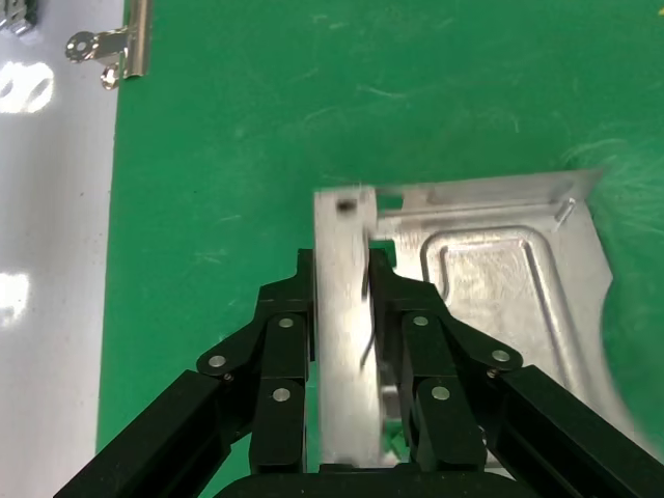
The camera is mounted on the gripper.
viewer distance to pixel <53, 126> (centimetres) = 47.6
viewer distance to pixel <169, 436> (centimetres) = 8.5
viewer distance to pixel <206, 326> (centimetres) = 22.4
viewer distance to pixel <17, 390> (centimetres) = 38.3
